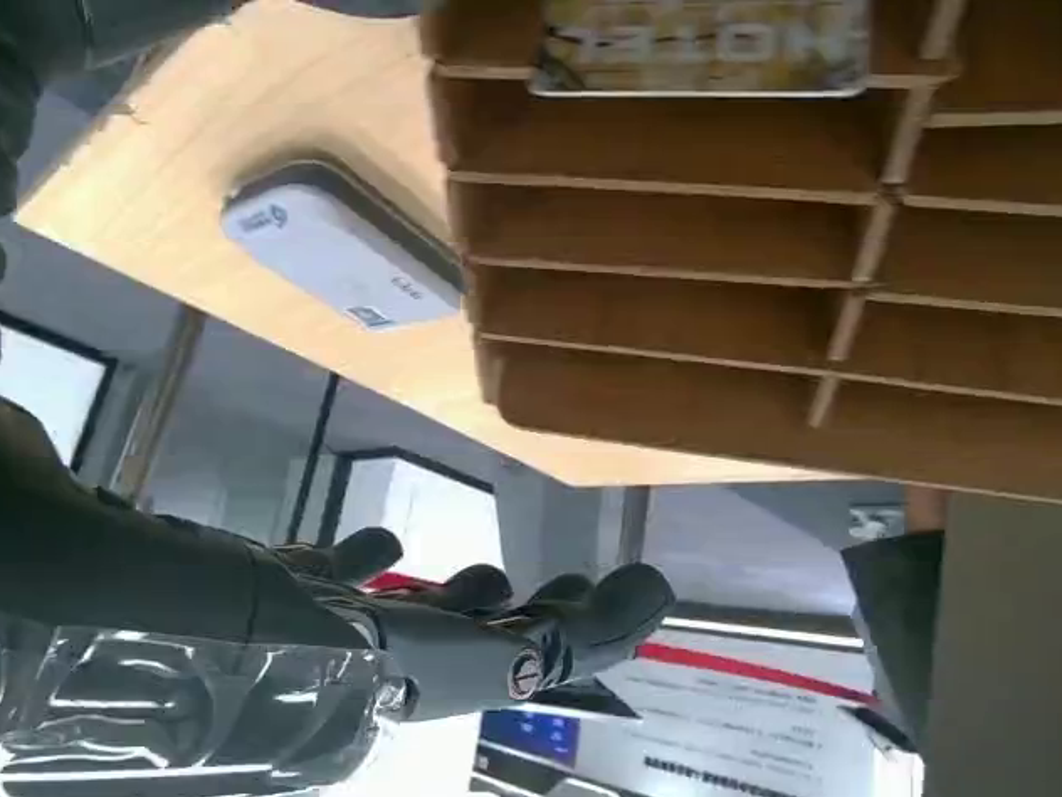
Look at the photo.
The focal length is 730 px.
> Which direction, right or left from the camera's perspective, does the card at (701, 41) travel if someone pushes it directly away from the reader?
Right.
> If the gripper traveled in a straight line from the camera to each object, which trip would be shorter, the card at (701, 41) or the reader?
The card.
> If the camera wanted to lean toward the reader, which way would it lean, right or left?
Left.
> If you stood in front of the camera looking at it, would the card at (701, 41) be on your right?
No.
